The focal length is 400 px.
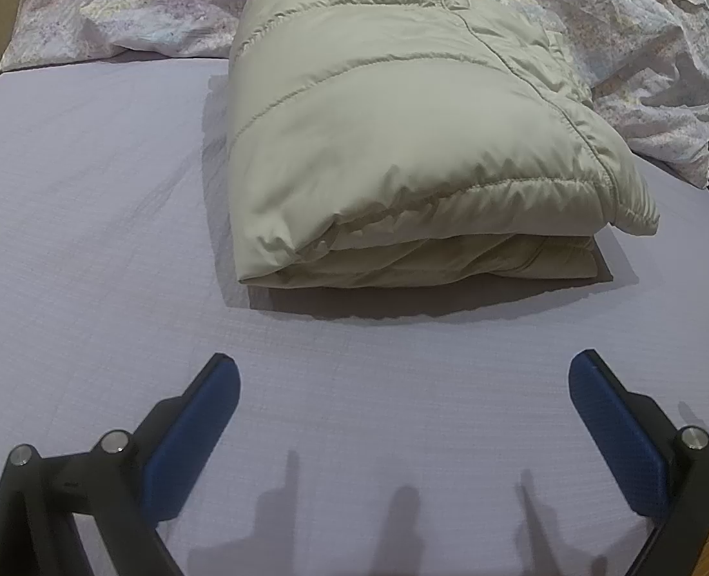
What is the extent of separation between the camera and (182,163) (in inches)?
10.66

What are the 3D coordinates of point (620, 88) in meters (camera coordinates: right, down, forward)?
(0.388, -0.291, 0.432)

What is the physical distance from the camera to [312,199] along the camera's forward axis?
0.18m

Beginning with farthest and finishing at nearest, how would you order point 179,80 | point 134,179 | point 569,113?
point 179,80 > point 134,179 > point 569,113

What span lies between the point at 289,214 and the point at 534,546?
208 mm

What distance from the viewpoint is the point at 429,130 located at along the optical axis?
17.1cm

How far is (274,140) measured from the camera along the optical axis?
0.644 ft

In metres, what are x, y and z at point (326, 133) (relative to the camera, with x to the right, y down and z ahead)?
(-0.015, -0.075, 0.184)

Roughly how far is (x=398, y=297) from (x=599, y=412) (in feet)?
0.52

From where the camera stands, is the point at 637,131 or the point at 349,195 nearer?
the point at 349,195

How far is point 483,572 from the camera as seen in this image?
146 millimetres

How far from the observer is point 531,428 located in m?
0.20

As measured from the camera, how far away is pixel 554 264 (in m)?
0.26

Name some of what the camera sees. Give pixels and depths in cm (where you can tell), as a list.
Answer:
- lavender bed sheet (55,226)
- beige puffy quilted jacket (409,129): 17.2 cm

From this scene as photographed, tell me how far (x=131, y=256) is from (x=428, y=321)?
0.19 m

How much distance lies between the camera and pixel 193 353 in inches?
7.50

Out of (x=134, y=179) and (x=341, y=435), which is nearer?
(x=341, y=435)

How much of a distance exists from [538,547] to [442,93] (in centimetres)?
24.3
